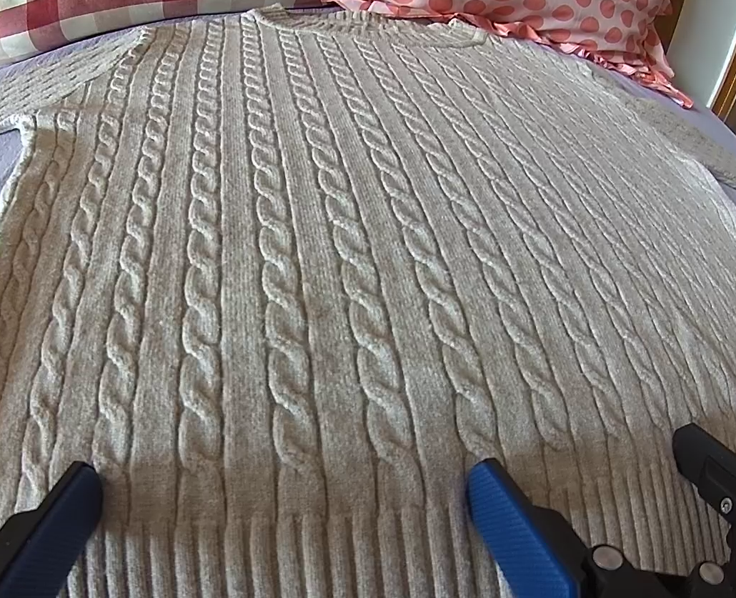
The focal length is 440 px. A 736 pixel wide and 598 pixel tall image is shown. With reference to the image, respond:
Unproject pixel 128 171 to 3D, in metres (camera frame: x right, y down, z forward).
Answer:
(-0.104, -0.060, 0.169)

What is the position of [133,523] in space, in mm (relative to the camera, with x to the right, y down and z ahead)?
(-57, 56, 88)

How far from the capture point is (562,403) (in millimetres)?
132

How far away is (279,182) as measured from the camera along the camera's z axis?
0.577ft

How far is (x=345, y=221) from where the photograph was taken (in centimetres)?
16.6

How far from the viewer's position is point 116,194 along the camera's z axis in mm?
159

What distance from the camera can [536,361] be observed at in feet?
0.463

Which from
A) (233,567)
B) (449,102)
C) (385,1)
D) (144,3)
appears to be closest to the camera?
(233,567)

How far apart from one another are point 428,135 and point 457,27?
0.811 feet

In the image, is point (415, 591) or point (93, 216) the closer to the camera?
point (415, 591)

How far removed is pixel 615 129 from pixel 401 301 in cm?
28.0

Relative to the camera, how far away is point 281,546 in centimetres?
9.2

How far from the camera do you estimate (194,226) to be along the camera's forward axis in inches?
6.04

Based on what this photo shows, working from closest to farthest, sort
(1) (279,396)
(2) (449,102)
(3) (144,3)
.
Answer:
(1) (279,396), (2) (449,102), (3) (144,3)

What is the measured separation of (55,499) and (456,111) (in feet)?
0.870

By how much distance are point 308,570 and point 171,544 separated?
0.115 ft

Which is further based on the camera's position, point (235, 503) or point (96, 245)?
point (96, 245)

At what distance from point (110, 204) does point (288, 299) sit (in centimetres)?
9.0

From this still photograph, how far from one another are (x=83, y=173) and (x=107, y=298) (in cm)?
8.1

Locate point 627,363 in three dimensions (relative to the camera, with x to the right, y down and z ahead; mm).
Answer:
(102, 21, 148)

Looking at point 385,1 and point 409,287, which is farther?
point 385,1

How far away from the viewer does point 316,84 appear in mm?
243

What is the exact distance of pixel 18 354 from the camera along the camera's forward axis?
0.107 m
